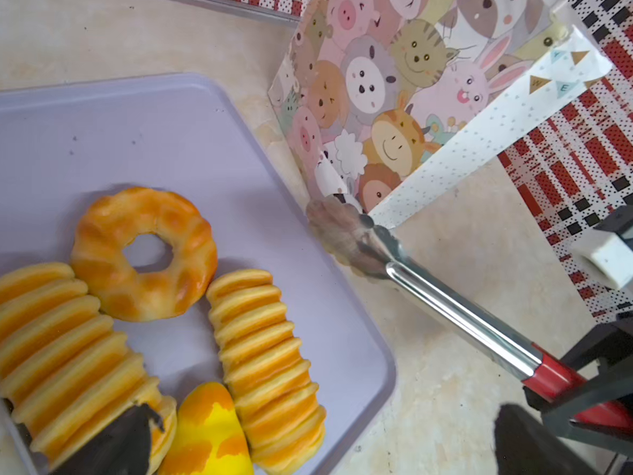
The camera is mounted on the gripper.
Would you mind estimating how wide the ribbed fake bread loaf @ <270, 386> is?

59 mm

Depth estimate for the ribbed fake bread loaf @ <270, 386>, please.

262 mm

